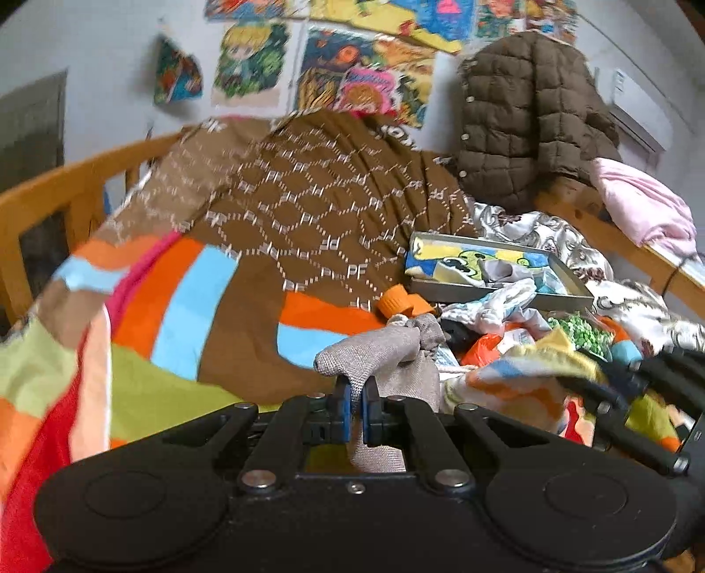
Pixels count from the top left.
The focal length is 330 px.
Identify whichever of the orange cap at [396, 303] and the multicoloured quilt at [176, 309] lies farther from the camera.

The orange cap

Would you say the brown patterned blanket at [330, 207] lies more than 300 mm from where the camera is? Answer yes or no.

Yes

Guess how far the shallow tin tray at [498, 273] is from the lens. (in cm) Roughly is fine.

53 cm

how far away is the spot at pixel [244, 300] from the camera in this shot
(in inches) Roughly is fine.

13 in

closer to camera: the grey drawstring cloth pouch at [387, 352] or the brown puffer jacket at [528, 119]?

The grey drawstring cloth pouch

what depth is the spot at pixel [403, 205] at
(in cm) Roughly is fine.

71 cm

